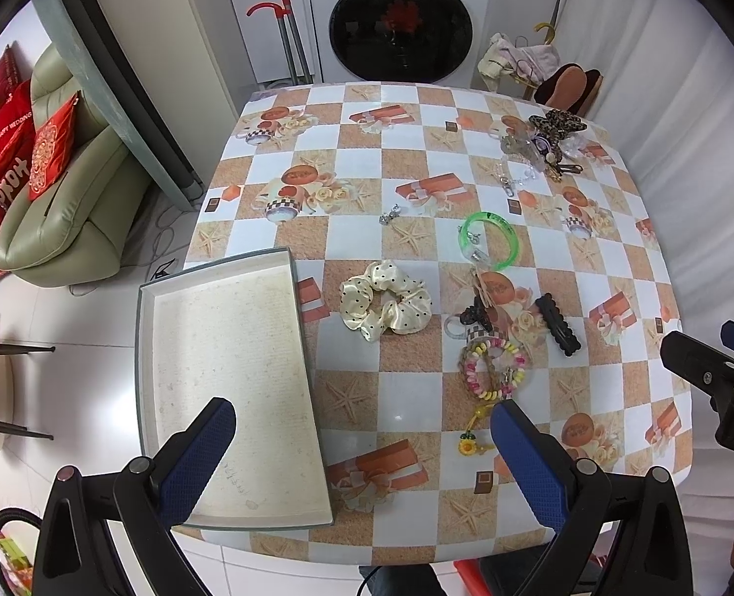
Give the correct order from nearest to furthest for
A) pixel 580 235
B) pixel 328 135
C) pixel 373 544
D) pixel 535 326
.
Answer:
pixel 373 544
pixel 535 326
pixel 580 235
pixel 328 135

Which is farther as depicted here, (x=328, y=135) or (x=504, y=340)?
(x=328, y=135)

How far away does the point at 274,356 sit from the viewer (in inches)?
12.30

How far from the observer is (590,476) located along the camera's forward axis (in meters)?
0.057

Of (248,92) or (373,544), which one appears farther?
(248,92)

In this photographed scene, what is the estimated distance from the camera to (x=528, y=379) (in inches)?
11.83

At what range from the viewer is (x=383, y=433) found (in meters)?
0.287

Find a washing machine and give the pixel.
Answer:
[400, 27]

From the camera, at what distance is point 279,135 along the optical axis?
17.28 inches

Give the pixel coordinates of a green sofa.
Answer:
(69,207)

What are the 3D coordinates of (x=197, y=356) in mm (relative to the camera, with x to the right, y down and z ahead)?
(-196, 66, 311)

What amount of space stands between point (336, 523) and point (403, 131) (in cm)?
53.6

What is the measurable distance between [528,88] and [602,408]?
103.7 cm

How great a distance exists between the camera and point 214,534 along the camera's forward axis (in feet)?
0.777

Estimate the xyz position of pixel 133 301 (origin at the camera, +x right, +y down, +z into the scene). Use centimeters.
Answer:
(-92.6, 0.2, 95.2)

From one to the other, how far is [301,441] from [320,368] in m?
0.080

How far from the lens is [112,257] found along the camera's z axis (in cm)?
78.7

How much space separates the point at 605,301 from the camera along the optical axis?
330mm

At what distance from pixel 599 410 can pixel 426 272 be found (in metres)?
0.287
